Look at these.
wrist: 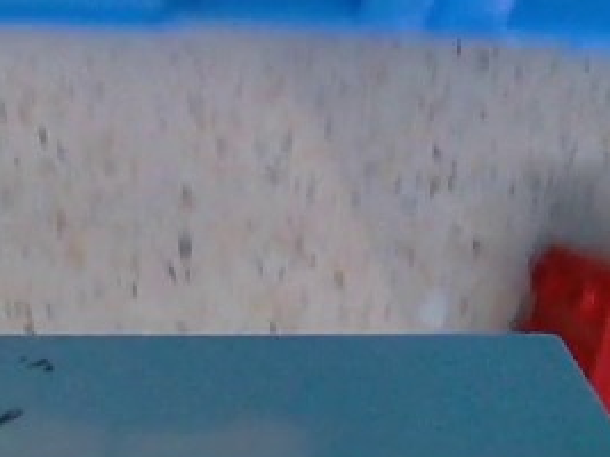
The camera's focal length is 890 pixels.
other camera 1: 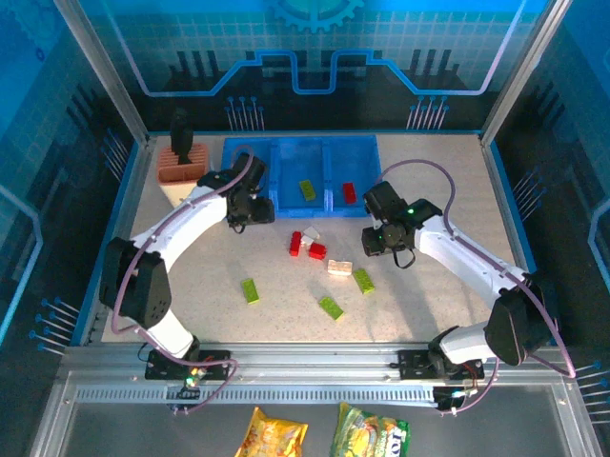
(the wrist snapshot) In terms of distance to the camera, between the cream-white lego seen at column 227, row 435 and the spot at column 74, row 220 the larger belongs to the spot at column 74, row 220.
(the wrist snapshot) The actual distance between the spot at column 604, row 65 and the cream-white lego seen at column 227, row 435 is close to 0.177 m.
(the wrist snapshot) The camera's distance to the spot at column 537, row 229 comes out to 0.226 m.
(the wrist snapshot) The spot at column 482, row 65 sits 0.216 m from the camera.
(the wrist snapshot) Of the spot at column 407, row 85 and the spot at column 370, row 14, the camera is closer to the spot at column 370, row 14.
